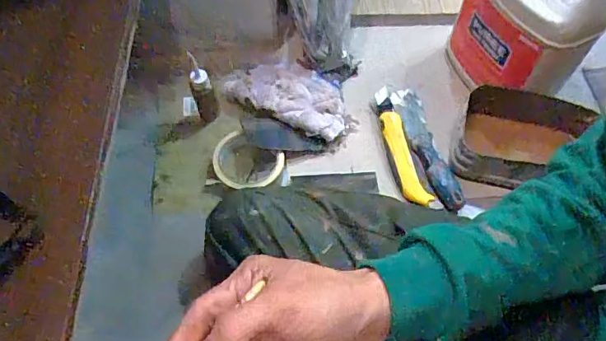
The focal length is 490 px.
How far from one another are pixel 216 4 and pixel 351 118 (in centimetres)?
25.2

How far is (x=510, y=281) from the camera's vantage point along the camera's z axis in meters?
0.366

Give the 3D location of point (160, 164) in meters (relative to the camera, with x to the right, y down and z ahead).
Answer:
(-0.197, -0.009, 0.676)

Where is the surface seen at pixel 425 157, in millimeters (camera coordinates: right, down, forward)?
(165, -17, 660)

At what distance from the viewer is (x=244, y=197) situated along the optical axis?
1.699 ft

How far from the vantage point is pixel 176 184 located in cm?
67.1

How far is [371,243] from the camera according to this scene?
1.573 ft

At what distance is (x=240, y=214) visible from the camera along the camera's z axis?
1.645 ft

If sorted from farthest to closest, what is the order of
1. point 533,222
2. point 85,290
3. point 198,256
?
1. point 198,256
2. point 85,290
3. point 533,222

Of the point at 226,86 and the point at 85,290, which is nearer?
the point at 85,290

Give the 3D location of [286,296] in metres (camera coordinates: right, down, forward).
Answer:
(-0.010, 0.074, 0.286)

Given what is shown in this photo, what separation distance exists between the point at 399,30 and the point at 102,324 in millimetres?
605

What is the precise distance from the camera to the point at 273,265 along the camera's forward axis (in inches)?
12.40

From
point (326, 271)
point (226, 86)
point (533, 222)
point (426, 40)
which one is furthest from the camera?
point (426, 40)

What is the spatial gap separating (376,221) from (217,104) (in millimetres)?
330

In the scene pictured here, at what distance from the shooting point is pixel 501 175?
0.639 metres

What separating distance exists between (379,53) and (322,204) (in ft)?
1.158

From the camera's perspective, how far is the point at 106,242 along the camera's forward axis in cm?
60.0

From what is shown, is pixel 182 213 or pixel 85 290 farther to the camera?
pixel 182 213

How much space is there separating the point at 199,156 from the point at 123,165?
10.3cm

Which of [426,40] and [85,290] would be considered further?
[426,40]

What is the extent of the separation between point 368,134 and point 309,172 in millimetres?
106

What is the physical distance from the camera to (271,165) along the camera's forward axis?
0.683 m
